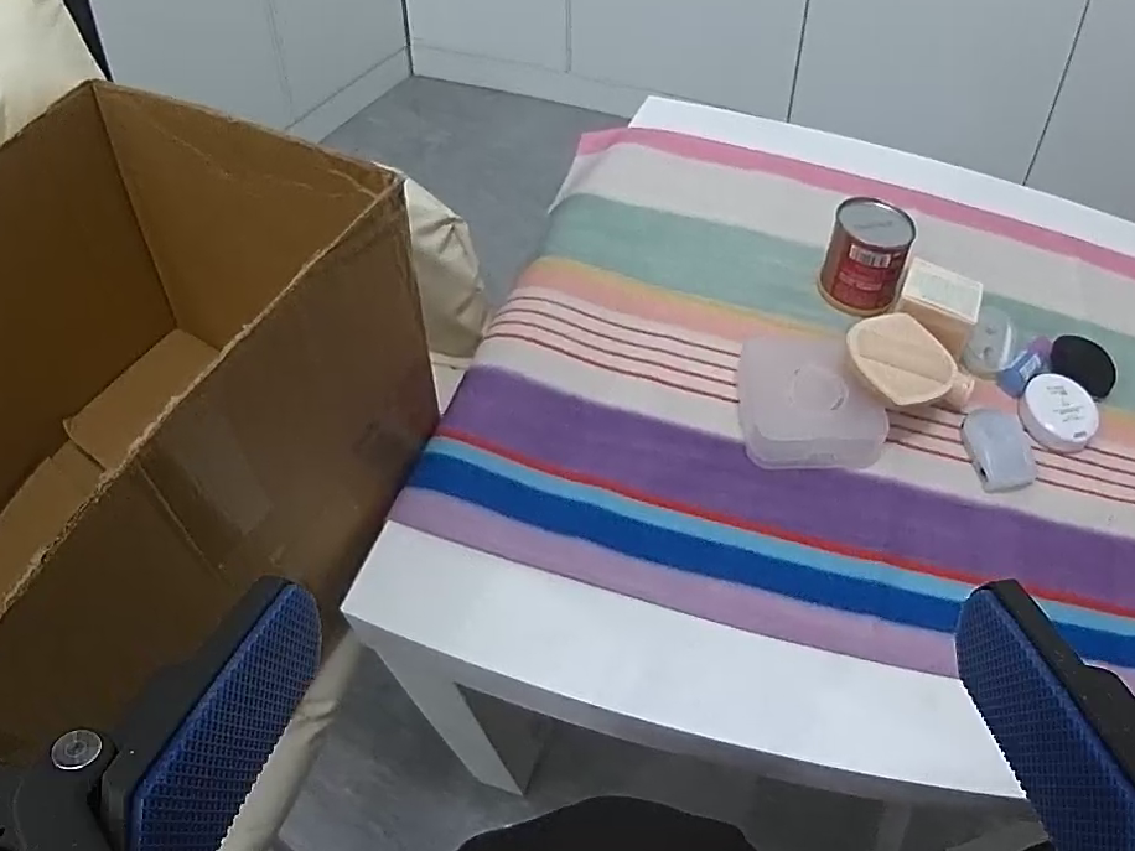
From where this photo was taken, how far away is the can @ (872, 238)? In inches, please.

approximately 18.6 inches

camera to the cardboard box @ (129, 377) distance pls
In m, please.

approximately 0.475 meters

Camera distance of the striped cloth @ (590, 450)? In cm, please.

approximately 42.3 centimeters

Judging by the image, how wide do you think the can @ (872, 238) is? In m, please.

approximately 0.053 meters

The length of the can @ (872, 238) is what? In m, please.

approximately 0.078 meters

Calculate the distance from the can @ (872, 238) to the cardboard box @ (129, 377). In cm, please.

approximately 53.8 centimeters

